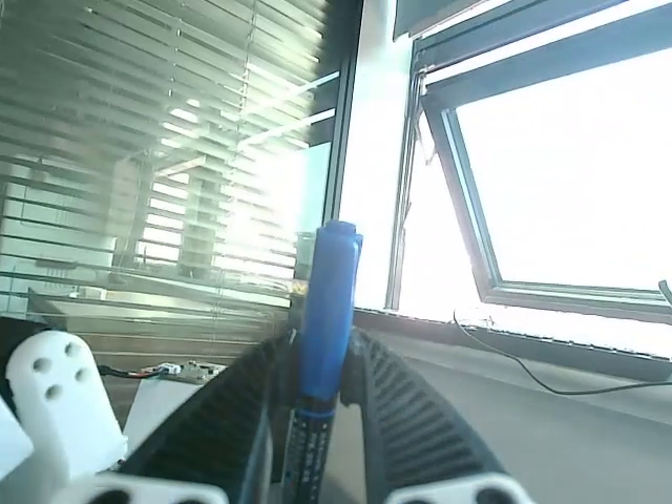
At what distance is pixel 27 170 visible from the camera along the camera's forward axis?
64.6 centimetres

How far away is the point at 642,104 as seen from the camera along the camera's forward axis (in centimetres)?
78.0

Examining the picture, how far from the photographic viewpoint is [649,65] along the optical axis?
2.481 ft

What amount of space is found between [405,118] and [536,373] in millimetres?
686

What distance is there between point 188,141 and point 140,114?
0.266 ft

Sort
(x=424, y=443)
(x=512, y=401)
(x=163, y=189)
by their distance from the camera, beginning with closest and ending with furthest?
(x=424, y=443) < (x=512, y=401) < (x=163, y=189)

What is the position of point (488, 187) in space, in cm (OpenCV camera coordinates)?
(30.8, -14.3, 104.4)

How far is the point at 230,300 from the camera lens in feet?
2.701

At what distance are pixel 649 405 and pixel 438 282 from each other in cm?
62.2

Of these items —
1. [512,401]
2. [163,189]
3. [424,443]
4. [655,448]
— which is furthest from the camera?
[163,189]

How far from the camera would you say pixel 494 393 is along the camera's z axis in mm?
569

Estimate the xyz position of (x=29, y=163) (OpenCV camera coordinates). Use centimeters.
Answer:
(-43.5, -12.2, 64.8)

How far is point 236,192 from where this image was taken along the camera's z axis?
0.841 meters

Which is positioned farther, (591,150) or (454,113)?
(454,113)

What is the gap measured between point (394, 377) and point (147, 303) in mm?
711

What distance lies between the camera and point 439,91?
104.1 cm

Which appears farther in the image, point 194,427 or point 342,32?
point 342,32

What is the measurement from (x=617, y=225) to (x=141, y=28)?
0.877 metres

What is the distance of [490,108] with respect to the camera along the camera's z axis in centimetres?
99.7

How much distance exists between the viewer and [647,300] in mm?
825

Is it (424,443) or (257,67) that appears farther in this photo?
(257,67)

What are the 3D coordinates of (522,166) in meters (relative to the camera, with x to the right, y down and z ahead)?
(0.357, -0.177, 0.978)

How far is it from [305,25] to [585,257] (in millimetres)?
715
